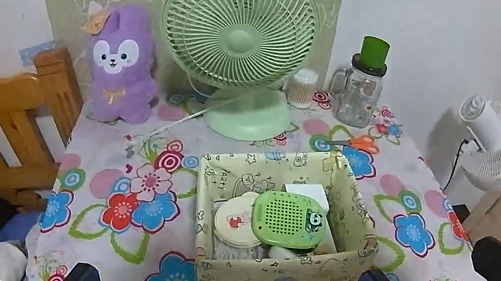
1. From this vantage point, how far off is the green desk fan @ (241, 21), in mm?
349
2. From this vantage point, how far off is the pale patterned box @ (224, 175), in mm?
408
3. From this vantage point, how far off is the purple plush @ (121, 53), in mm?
499
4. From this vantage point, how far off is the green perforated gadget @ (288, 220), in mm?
367
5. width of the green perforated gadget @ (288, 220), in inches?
3.7
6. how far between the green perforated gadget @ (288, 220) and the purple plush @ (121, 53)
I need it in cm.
40.4
